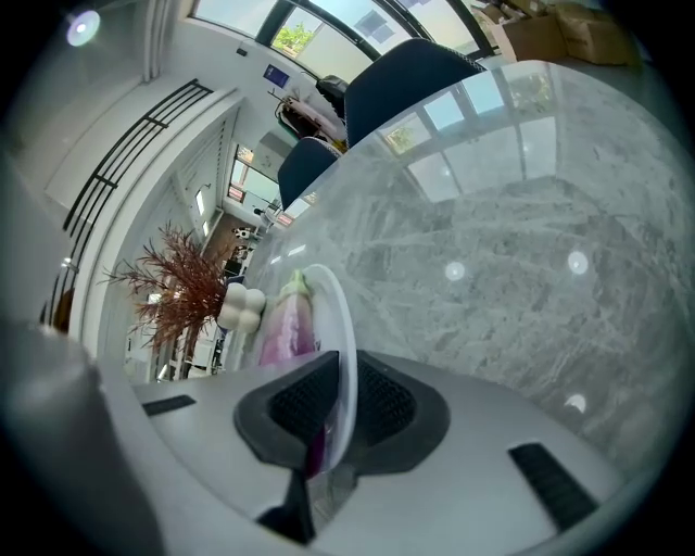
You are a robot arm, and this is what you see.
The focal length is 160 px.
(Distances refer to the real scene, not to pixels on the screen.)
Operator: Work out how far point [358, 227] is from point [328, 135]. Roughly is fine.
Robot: 322 cm
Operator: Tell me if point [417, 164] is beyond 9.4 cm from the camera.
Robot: yes
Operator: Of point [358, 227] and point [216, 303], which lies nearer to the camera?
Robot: point [358, 227]
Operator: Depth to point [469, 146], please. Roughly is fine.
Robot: 10 cm
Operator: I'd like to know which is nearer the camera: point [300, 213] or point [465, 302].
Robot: point [465, 302]
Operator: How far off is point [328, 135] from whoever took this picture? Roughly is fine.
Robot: 233 cm
